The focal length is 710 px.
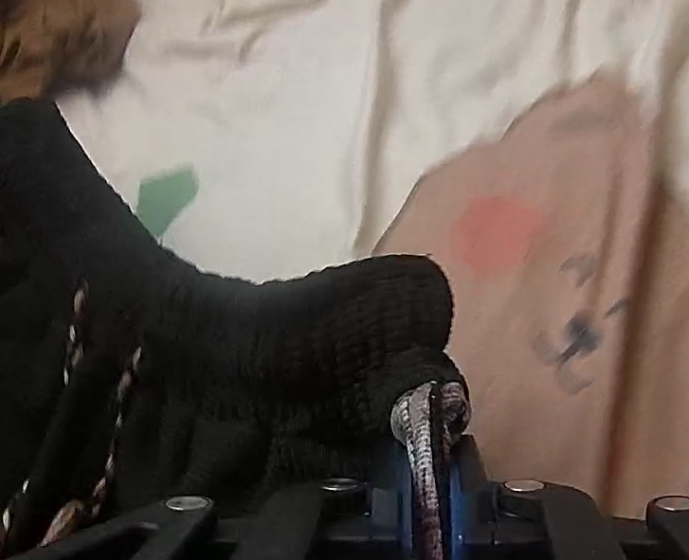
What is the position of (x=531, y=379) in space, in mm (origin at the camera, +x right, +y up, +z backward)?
(64, -34, -235)

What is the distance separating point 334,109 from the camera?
0.360 metres

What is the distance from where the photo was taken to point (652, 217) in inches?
10.24

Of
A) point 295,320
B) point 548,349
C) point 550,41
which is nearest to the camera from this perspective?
point 295,320

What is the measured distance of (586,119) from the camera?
0.301 meters

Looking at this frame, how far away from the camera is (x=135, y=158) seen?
1.323 feet

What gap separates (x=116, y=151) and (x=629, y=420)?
331 millimetres

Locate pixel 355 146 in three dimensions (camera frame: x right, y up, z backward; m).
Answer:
(0.005, 0.064, -0.335)

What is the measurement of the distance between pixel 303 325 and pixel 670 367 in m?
0.140

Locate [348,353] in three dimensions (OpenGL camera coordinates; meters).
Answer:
(0.001, -0.016, -0.151)

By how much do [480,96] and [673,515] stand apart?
28.3 cm

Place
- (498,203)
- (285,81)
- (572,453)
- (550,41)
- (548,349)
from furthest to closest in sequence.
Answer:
(285,81)
(550,41)
(498,203)
(548,349)
(572,453)

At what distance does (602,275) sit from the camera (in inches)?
9.80

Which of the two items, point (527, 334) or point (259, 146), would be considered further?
point (259, 146)

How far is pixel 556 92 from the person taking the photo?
0.322 meters

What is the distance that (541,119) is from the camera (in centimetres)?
31.2

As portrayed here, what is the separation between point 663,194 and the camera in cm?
26.5

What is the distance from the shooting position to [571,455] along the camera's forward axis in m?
0.214

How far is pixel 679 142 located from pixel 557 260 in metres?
0.085

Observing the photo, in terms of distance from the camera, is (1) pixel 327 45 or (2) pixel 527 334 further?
(1) pixel 327 45

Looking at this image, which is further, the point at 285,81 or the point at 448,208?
the point at 285,81

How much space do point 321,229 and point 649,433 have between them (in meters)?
0.165

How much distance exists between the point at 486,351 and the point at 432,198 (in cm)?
8.2
